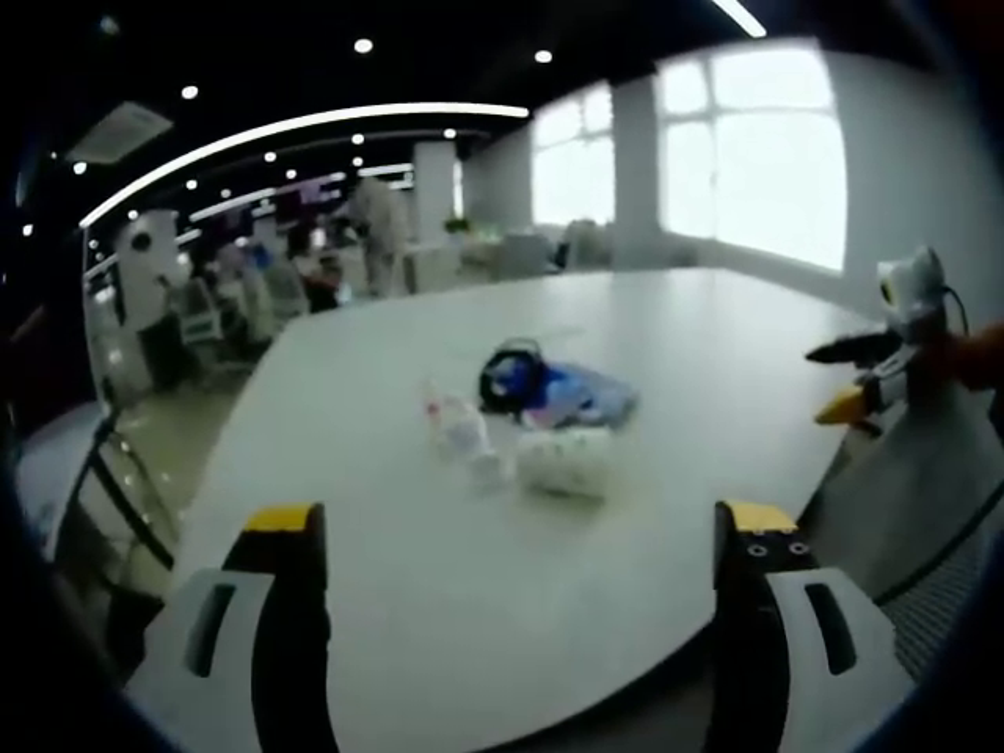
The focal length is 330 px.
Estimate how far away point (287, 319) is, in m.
2.09
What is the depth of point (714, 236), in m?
2.20
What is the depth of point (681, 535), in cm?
24.6
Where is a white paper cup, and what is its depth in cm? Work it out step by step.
Position in the image: (567, 461)
Opposite edges: (563, 430), (563, 493)
Size in pixels = 493 - 430 = 63 px
Actual size ≈ 5.9 cm
Depth = focal length · actual size / size in pixels = 330 · 5.9 / 63 = 30.9 cm
